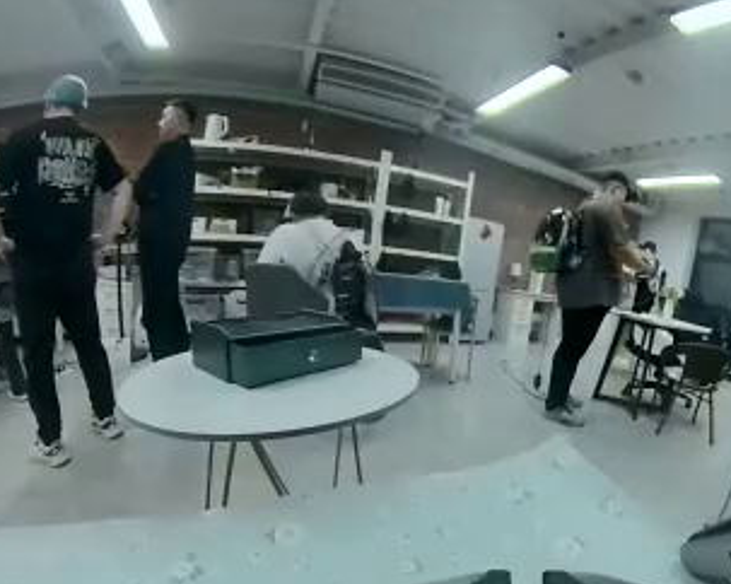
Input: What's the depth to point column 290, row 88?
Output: Relative to the camera, point column 290, row 88 sits at a depth of 418.6 centimeters.
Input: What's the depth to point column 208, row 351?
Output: Relative to the camera, point column 208, row 351 sits at a depth of 62.5 centimeters.
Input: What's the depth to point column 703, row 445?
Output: Relative to the camera, point column 703, row 445 sits at a depth of 149.6 centimeters.
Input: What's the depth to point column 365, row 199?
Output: Relative to the camera, point column 365, row 199 sits at a depth of 420.9 centimeters.
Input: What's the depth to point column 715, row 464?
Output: Relative to the camera, point column 715, row 464 sits at a depth of 125.3 centimeters.
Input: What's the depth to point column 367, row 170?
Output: Relative to the camera, point column 367, row 170 sits at a depth of 411.4 centimeters.
